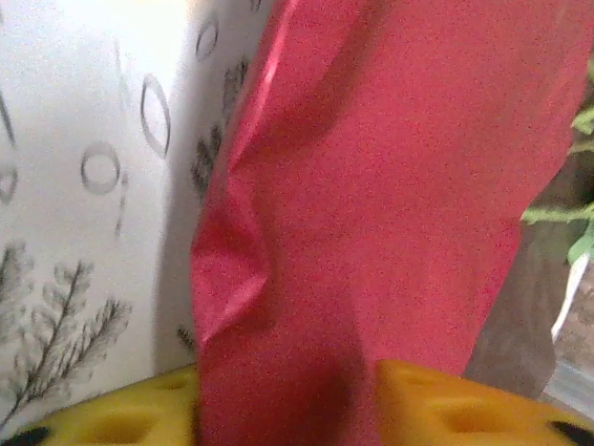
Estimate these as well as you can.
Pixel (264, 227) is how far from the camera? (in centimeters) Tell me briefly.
Close to 7.3 cm.
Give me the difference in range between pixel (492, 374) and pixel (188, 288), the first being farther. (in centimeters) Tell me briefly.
About 18.7 cm.
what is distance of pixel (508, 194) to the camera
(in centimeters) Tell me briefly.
Close to 16.3 cm.
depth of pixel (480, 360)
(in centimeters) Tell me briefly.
I'd say 24.1 cm.
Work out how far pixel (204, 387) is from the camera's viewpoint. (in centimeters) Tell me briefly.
7.5 cm from the camera.
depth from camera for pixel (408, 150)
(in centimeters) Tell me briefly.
Maybe 10.2 cm.
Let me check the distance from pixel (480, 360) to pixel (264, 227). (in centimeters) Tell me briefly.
That's roughly 21.8 cm.
